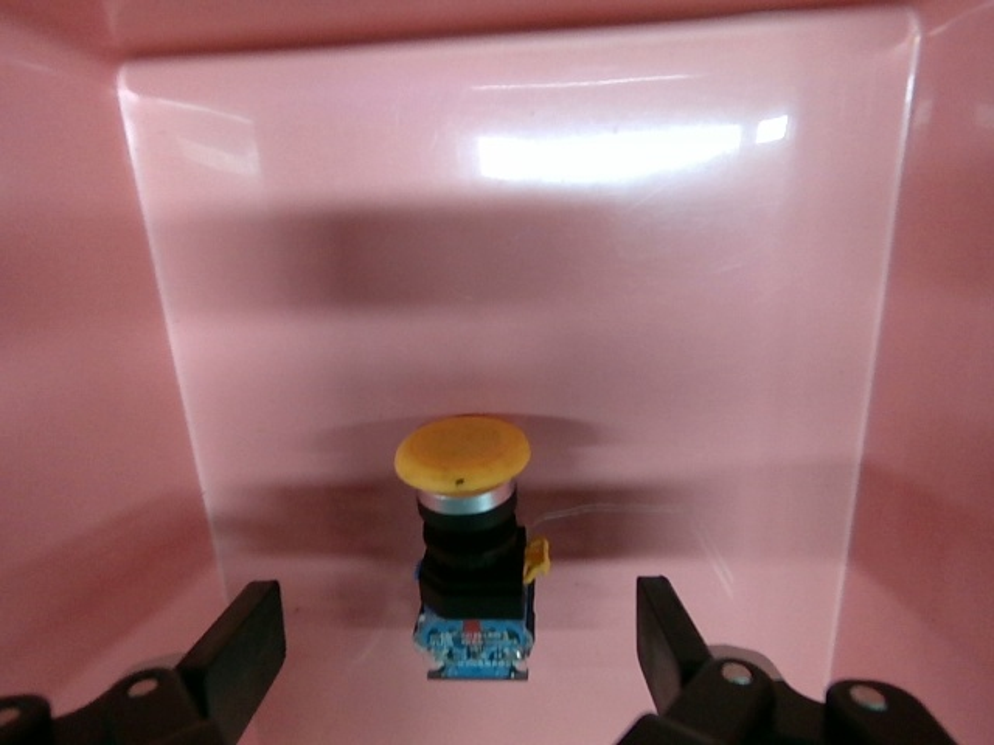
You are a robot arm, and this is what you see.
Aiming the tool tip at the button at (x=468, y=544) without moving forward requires 0.2 centimeters to the right and 1.0 centimeters up.
